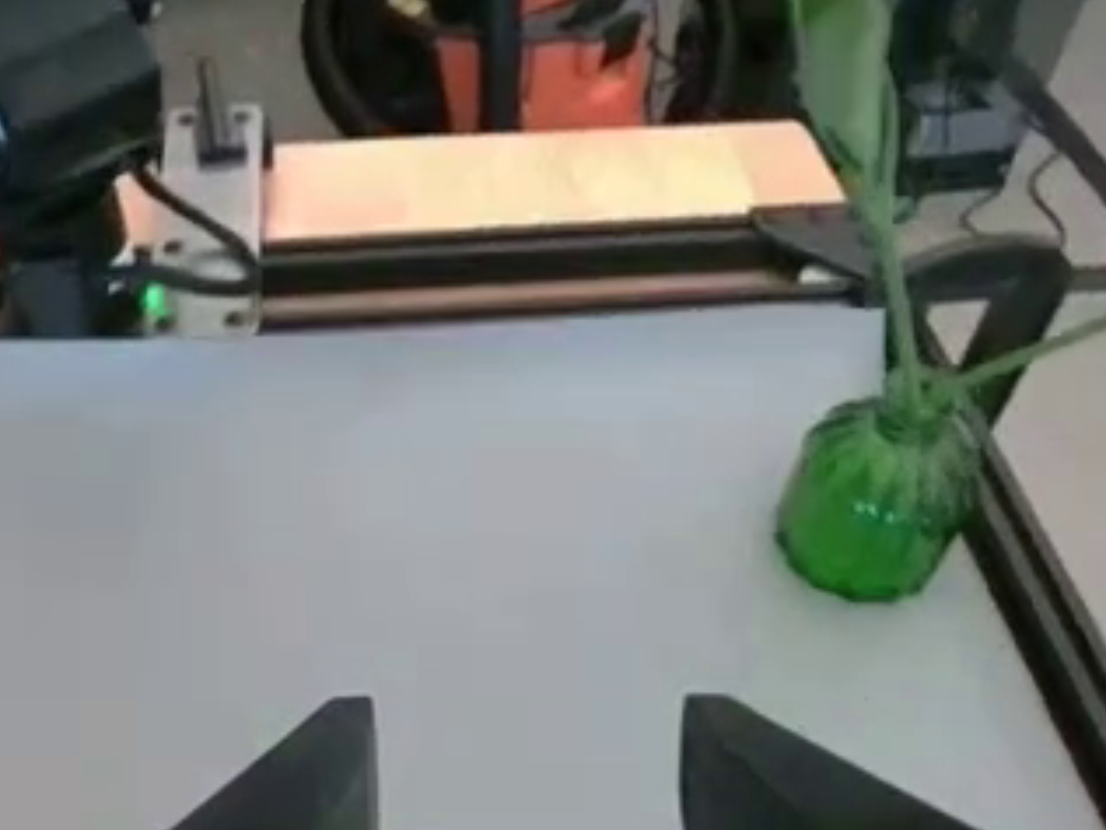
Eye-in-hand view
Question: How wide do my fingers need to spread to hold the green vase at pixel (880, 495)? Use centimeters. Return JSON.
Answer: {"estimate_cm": 6.2}

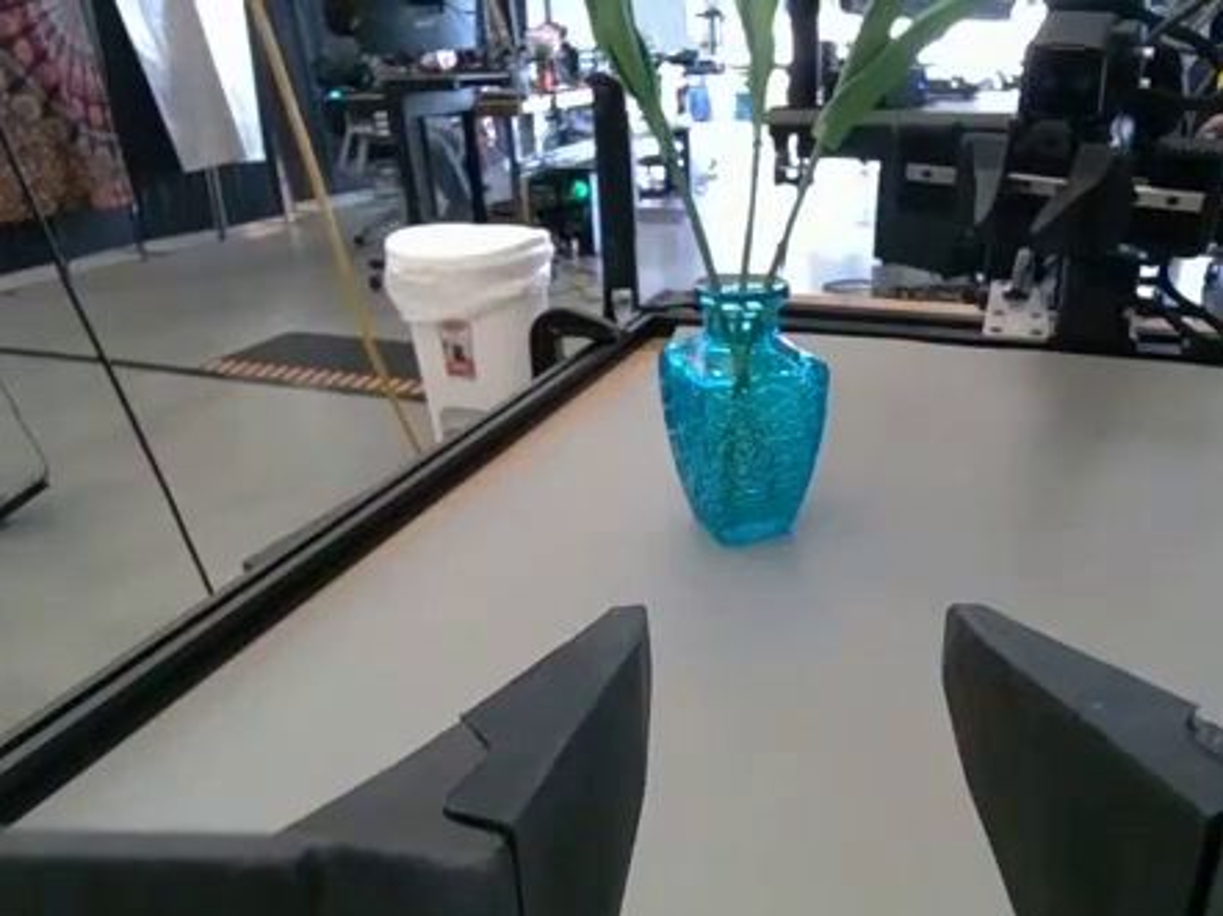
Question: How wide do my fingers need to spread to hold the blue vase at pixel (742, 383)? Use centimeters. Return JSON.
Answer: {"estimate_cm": 8.0}

